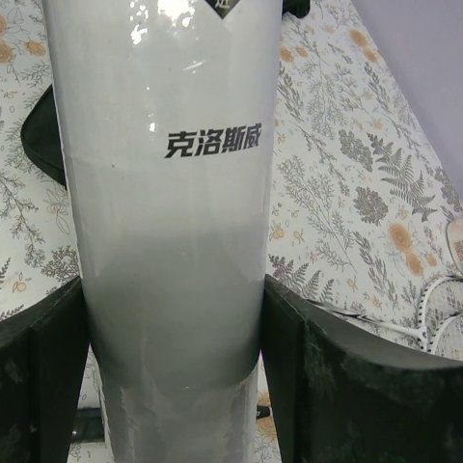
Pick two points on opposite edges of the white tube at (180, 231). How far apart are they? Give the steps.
Actual size ~ 5.3 cm
Edges: (77, 231), (266, 231)
Size in pixels = 266 - 77 = 189 px
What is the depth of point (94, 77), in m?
0.081
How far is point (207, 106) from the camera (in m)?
0.082
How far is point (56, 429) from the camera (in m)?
0.102
